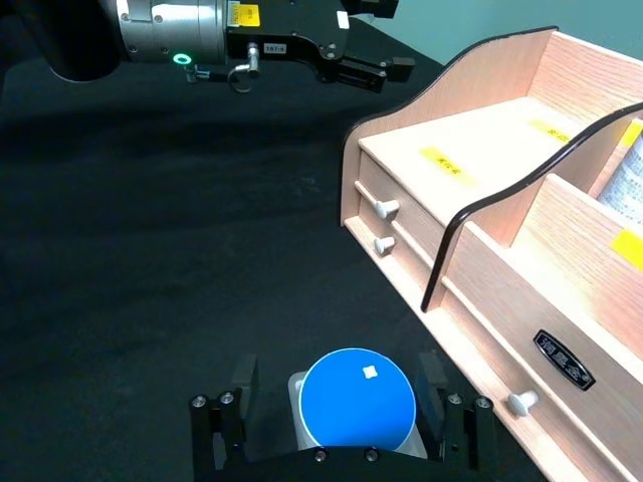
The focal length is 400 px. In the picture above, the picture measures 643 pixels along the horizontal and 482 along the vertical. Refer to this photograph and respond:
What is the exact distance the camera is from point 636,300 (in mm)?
199

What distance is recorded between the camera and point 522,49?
1.003 ft

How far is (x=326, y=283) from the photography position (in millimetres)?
300

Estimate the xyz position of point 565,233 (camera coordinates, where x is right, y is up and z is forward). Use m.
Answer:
(0.141, 0.004, 0.224)

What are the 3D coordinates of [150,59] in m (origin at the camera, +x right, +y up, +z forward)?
(-0.132, 0.143, 0.308)

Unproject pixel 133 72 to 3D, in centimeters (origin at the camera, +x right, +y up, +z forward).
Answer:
(-27.0, 24.5, 57.0)

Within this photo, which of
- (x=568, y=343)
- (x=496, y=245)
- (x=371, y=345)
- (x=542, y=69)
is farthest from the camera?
(x=542, y=69)

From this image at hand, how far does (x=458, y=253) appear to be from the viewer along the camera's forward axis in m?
0.228

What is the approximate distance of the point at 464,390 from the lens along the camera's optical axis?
0.800ft

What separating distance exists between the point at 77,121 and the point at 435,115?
41.5 centimetres

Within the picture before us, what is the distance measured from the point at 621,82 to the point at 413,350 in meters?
0.238

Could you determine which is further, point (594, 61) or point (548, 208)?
point (594, 61)

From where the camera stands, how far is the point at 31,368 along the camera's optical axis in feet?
0.819

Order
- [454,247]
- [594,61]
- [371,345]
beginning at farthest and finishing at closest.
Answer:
[594,61], [371,345], [454,247]

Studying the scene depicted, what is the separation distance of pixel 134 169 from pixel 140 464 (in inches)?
11.32

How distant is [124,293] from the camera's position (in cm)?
29.2

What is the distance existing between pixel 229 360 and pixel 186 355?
2.9 centimetres

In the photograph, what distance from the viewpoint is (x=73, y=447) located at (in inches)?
8.58

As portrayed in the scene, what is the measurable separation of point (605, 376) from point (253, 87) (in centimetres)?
50.6

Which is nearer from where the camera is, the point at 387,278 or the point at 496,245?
the point at 496,245

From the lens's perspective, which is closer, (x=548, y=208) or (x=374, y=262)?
(x=548, y=208)

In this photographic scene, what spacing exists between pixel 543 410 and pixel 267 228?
234 mm

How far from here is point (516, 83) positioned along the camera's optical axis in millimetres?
328
